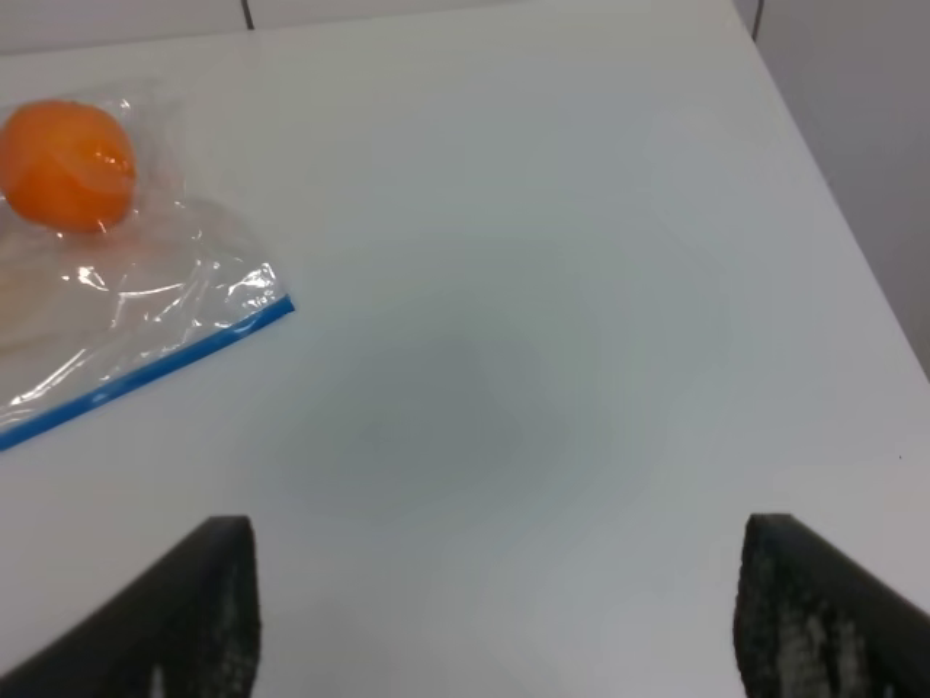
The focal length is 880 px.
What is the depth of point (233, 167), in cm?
57.0
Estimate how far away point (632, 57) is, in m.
0.635
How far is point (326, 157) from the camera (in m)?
0.575
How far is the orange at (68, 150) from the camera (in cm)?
49.1
